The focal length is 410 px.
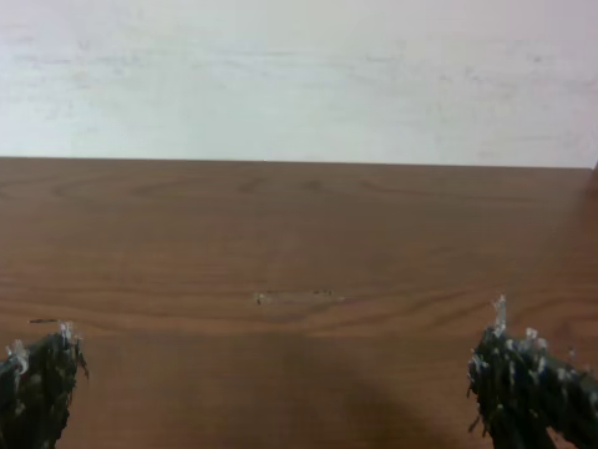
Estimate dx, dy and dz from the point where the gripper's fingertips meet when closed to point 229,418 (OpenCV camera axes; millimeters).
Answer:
(-36, 91, 164)

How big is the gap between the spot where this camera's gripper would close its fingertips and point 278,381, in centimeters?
20.8

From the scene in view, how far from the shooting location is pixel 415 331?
343 mm

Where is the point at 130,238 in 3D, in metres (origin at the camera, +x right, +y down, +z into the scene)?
(-0.181, 0.015, 0.417)

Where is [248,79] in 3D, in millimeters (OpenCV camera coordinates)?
(-71, -201, 553)

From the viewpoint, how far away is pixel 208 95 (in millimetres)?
558

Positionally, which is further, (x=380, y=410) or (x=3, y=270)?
(x=3, y=270)

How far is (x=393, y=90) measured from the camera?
0.58 metres

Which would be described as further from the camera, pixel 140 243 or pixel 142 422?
pixel 140 243

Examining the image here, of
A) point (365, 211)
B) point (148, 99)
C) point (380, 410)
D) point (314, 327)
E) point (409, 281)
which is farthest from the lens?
point (148, 99)

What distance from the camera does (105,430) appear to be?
0.24m

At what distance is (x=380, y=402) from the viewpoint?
0.28 m

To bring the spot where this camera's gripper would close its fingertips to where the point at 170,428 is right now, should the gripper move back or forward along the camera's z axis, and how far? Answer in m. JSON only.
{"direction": "forward", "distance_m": 0.154}

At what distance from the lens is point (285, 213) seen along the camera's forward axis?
19.23 inches

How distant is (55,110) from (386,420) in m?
0.57

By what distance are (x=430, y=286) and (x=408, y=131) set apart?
301 millimetres

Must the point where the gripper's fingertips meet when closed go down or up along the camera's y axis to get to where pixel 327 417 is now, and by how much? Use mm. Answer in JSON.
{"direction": "down", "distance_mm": 92}

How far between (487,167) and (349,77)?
0.27 m

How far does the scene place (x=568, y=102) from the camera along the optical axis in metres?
0.62

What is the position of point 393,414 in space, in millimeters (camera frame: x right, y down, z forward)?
(62, 127, 275)

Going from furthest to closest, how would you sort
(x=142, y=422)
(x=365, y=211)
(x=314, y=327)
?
(x=365, y=211) → (x=314, y=327) → (x=142, y=422)

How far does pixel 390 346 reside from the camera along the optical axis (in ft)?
1.07

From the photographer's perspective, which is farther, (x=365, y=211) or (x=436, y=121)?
(x=436, y=121)

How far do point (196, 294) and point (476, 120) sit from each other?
0.49 meters

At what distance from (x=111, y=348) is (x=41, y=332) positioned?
0.06 metres

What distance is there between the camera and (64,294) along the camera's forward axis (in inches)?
13.28

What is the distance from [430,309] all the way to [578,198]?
36.5 centimetres
